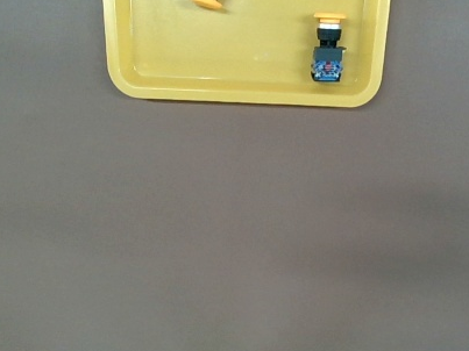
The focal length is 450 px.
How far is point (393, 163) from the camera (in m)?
0.612
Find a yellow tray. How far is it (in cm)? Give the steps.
Pixel: (173, 49)
Opposite edges: (105, 14), (388, 14)
Size in the image = 388 − 105 = 283 px
Real size ≈ 33.4 cm
Distance = focal length × real size / size in the image = 450 × 33.4 / 283 = 53.1 cm
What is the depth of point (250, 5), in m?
0.548
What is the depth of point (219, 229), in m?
0.637
